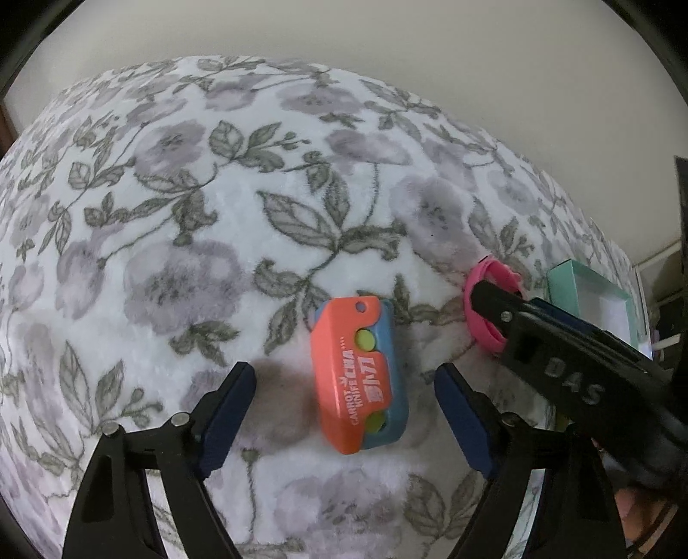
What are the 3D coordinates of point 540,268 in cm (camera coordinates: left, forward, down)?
(-18.1, 19.2, -2.4)

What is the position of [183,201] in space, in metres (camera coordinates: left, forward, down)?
(0.100, 0.137, -0.060)

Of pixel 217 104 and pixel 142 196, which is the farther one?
pixel 217 104

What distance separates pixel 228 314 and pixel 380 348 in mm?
76

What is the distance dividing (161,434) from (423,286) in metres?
0.151

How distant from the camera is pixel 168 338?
11.3cm

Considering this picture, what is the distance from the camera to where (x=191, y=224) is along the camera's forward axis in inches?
5.29

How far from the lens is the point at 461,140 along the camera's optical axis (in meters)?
0.223

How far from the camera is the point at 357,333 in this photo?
0.377 feet

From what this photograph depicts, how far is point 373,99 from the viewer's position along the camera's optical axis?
213 millimetres

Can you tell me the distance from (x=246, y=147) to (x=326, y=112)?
0.081m

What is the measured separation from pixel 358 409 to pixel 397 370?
0.081 feet

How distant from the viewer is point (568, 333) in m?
0.061

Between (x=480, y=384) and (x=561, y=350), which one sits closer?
(x=561, y=350)

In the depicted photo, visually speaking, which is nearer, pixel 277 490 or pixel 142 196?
pixel 277 490

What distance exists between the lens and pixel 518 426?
6.5 cm

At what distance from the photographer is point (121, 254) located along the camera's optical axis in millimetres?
118

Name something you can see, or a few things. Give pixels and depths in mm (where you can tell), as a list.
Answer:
- flowered blanket (172, 215): 133 mm
- pink band (472, 317)
- orange toy knife (357, 379): 107 mm
